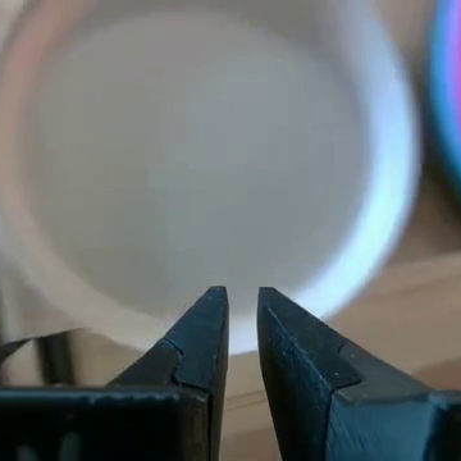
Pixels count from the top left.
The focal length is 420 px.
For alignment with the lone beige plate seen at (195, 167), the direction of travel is left.
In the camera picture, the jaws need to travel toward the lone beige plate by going up.
